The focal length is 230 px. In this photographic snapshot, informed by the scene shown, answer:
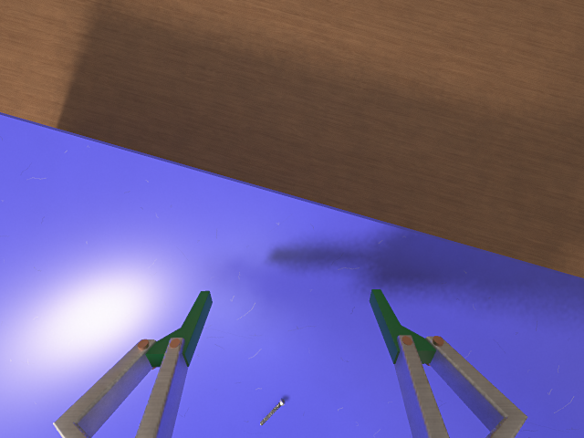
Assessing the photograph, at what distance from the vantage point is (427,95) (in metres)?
0.902

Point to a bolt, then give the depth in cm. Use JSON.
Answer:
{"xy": [273, 411], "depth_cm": 18.2}

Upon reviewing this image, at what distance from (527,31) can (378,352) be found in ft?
4.485

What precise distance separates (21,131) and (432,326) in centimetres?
35.9

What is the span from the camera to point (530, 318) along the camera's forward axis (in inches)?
6.99

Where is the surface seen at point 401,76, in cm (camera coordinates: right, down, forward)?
(42.7, -55.9, 90.2)

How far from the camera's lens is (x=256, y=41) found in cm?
91.2

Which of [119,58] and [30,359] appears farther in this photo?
[119,58]

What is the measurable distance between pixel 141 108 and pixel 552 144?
1629mm

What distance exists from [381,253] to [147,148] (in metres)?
1.055

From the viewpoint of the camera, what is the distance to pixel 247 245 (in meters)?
0.182

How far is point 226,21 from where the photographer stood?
0.913m

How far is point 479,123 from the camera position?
901mm

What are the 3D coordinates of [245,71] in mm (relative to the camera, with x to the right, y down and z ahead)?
(-187, -587, 918)

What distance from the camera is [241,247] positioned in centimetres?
18.2

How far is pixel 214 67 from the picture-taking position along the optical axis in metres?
0.921

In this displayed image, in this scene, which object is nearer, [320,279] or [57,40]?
[320,279]
